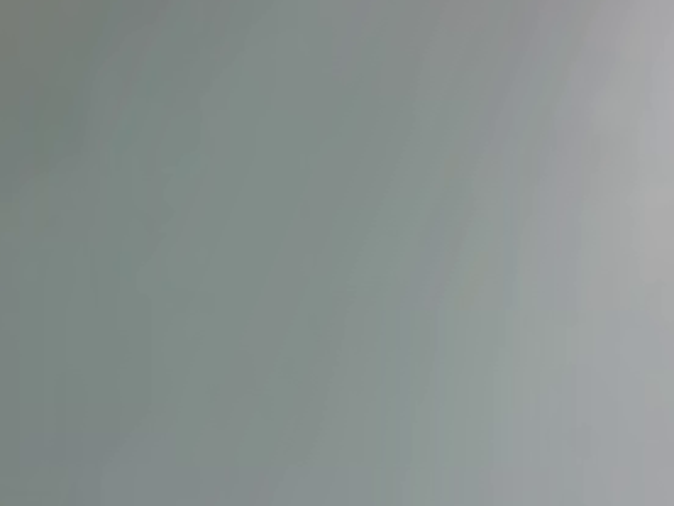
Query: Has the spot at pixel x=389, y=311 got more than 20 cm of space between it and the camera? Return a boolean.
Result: true
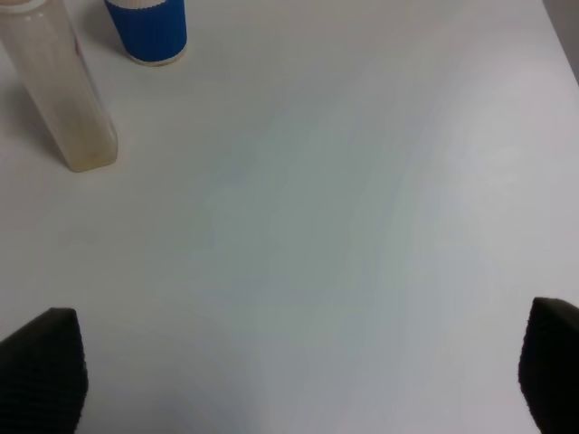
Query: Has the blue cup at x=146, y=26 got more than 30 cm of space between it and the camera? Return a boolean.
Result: true
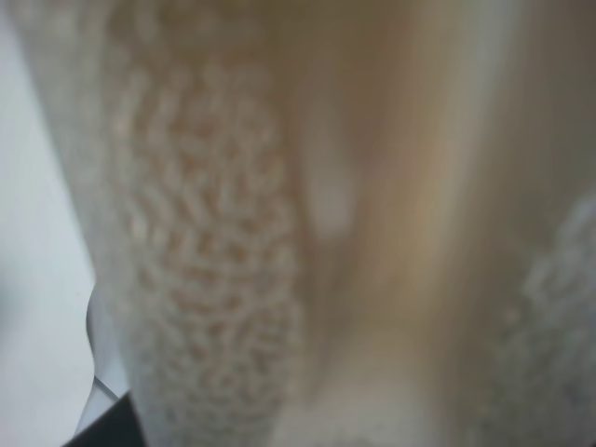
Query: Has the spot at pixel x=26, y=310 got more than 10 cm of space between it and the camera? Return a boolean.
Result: true
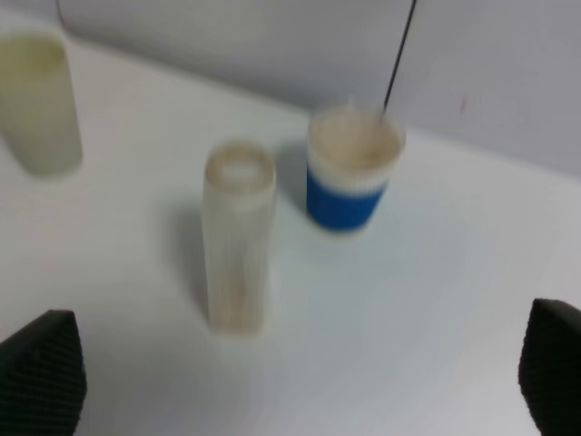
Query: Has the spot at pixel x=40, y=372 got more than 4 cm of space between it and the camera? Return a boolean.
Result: true
